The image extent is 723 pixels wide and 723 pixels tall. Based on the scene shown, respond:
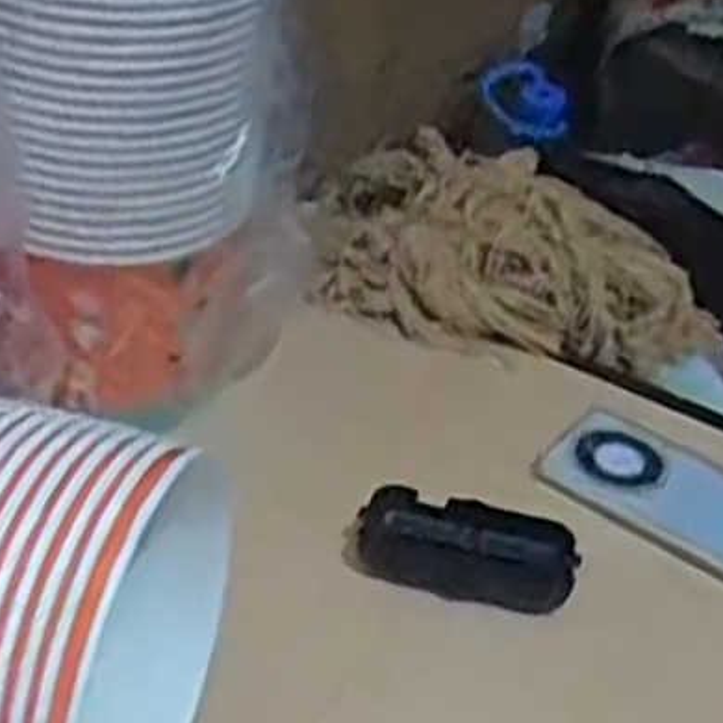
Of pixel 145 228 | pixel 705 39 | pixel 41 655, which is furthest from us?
pixel 705 39

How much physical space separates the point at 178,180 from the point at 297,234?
125 millimetres

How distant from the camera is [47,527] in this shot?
0.53 meters

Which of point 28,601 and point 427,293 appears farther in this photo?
point 427,293

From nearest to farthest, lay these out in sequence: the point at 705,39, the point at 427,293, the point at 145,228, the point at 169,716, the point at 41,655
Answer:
the point at 41,655 → the point at 169,716 → the point at 145,228 → the point at 427,293 → the point at 705,39

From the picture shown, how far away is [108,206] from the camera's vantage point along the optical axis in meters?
0.66

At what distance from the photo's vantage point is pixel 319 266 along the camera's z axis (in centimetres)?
89.5

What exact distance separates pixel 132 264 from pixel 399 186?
1.061 feet

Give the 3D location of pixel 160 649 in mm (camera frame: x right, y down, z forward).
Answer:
(-84, 119, 580)

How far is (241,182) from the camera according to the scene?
69.5 centimetres

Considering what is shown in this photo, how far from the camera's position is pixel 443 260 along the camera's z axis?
873mm

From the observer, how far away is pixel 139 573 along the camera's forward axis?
579 millimetres

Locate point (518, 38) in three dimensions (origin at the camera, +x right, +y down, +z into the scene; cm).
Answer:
(20.6, -42.6, 177.4)

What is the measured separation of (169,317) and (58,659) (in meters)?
0.23

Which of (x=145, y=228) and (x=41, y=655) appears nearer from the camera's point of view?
(x=41, y=655)

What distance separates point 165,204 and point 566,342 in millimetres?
330

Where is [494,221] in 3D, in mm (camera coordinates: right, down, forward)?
(89, -94, 910)

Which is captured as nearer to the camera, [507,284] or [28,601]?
[28,601]

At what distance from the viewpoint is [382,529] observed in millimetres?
716

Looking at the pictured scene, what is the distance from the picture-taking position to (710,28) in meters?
1.49

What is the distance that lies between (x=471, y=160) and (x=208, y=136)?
0.32 metres

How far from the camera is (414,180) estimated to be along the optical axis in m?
0.95

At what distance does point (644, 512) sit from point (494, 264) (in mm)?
205
